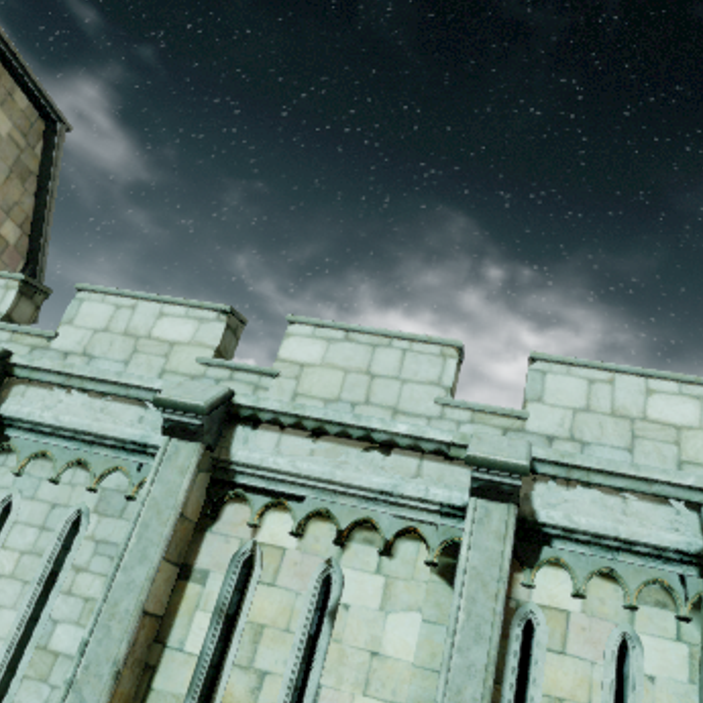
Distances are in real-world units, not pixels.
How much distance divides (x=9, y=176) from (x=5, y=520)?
10.7 metres

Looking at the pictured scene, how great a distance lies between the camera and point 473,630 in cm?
645

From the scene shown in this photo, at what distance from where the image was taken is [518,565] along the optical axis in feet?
23.6

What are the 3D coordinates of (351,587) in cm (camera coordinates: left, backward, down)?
(-4, -739, 262)

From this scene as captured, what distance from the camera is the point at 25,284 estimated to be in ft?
32.6

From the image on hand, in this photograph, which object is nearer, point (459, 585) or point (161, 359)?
point (459, 585)

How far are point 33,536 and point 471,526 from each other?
17.3 feet

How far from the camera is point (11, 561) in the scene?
26.9 feet

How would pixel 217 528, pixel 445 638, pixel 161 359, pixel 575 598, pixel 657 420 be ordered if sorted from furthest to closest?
1. pixel 161 359
2. pixel 217 528
3. pixel 657 420
4. pixel 575 598
5. pixel 445 638

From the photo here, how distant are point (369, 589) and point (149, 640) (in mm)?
2434

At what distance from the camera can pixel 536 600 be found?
6989 millimetres

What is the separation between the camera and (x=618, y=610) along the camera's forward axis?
268 inches

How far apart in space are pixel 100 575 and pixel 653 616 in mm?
6152

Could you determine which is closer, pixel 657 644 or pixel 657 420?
pixel 657 644

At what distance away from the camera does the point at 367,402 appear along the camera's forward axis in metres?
8.11

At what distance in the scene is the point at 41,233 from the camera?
56.4 feet

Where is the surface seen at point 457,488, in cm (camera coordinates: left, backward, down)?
(-124, -743, 155)

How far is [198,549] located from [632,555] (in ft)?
16.1

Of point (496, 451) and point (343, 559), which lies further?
point (343, 559)

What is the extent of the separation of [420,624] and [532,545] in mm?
1484

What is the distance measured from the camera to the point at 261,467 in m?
7.93

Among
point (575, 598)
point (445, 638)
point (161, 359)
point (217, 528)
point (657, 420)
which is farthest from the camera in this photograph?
point (161, 359)

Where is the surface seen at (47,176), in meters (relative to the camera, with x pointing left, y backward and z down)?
(7.64, -17.11, -4.48)
